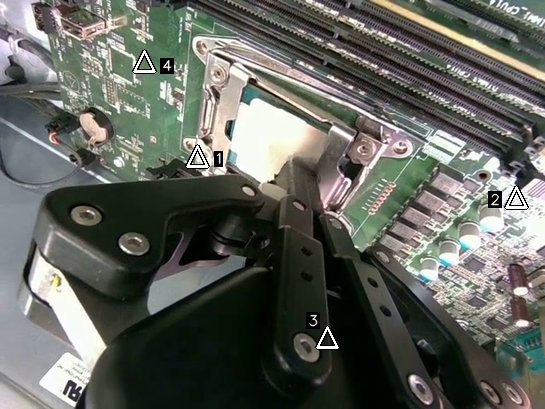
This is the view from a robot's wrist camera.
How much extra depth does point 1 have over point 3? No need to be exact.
Roughly 0.11 m
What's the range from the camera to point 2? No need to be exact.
Roughly 0.13 m
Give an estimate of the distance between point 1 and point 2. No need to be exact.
Roughly 0.15 m
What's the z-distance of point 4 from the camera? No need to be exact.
Roughly 0.17 m
